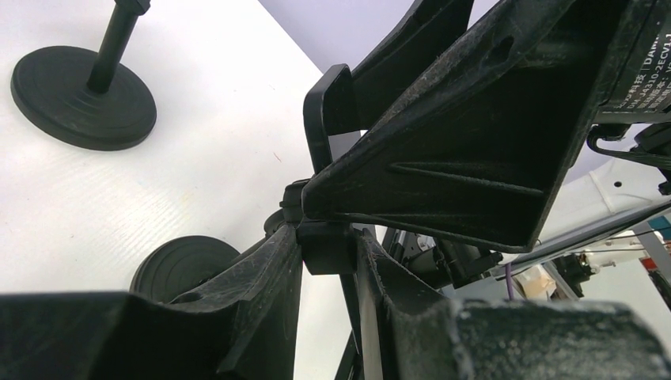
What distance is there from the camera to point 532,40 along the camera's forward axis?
78mm

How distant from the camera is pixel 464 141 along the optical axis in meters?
0.10

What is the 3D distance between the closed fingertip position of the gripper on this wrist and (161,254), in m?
0.21

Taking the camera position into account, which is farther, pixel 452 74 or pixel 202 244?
pixel 202 244

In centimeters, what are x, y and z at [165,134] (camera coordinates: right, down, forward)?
(-18.9, -6.4, 37.0)

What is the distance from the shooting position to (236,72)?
0.51 meters

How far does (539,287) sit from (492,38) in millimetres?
973

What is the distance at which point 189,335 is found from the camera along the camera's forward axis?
47mm

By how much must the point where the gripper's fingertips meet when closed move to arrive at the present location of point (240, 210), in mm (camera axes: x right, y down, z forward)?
(-108, 2, 242)

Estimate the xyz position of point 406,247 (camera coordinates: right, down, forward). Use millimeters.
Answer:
(112, 90, 580)

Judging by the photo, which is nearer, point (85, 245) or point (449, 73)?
point (449, 73)

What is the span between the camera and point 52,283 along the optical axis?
0.796ft

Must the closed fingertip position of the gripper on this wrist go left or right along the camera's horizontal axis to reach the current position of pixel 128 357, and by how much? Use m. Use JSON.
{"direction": "left", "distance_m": 0.019}

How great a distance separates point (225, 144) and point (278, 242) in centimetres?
33.7

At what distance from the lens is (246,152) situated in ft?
1.45

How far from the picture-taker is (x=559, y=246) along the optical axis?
2.235 ft

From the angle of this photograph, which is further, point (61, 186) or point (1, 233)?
point (61, 186)

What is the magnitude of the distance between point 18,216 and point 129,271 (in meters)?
0.08

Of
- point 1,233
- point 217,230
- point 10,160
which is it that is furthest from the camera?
point 217,230

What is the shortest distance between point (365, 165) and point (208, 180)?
1.038 feet

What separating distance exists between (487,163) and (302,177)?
0.41 meters

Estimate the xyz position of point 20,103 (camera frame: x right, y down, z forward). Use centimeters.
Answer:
(-26.3, -7.5, 28.0)

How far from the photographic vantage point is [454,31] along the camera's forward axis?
164 millimetres

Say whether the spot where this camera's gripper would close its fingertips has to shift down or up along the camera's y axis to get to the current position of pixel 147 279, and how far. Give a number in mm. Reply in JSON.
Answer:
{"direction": "down", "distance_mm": 53}

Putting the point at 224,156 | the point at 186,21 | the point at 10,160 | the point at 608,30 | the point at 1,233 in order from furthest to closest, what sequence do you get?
the point at 186,21, the point at 224,156, the point at 10,160, the point at 1,233, the point at 608,30

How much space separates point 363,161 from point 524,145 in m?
0.04

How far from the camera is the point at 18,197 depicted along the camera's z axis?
253mm
